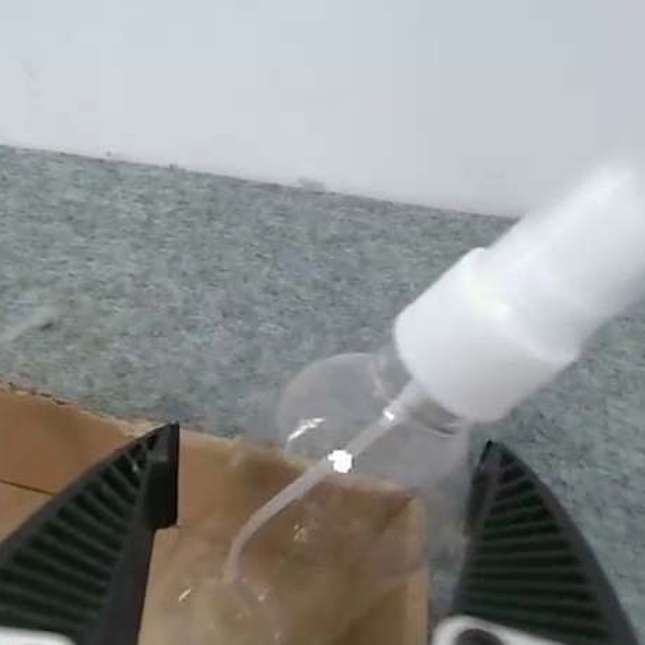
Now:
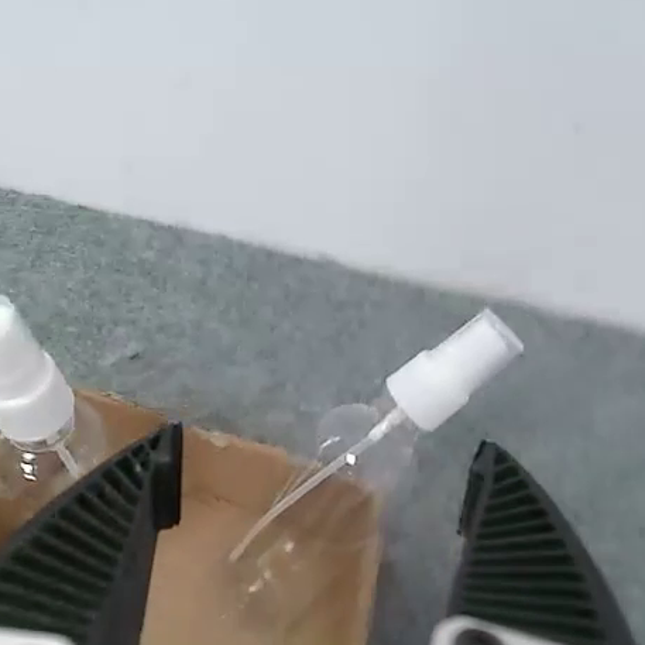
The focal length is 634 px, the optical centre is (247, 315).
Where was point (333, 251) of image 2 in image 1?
[319, 177]
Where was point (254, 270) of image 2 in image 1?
[215, 205]
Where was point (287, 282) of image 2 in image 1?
[260, 218]
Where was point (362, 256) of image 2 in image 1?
[356, 179]
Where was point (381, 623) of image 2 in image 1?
out of view
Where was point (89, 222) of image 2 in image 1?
out of view
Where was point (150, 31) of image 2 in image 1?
out of view
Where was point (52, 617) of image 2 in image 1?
on the gripper
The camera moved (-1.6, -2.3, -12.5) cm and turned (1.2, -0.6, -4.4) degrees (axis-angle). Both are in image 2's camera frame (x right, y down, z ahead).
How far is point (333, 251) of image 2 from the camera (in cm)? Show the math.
Match in image 1: (319, 177)
Lens distortion: small
Without the rotation = (319, 177) rotated by (-1.2, 0.6, 4.4) degrees = (335, 197)
Parallax in y = 197 - 251 = -54 px
Pixels from centre = 197 - 315 = -118 px
Depth = (focal length · move down - pixels from centre · move ahead) / parallax = (634 · (-2.3) - (-118) · (-12.5)) / (-54) = (-1458.2 - 1475) / (-54) = -2933.2 / (-54) = 54.3 cm
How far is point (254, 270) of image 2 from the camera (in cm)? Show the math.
Match in image 1: (215, 205)
Lens distortion: small
Without the rotation = (215, 205) rotated by (-1.2, 0.6, 4.4) degrees = (230, 217)
Parallax in y = 217 - 270 = -53 px
Pixels from centre = 217 - 315 = -98 px
Depth = (focal length · move down - pixels from centre · move ahead) / parallax = (634 · (-2.3) - (-98) · (-12.5)) / (-53) = (-1458.2 - 1225) / (-53) = -2683.2 / (-53) = 50.6 cm
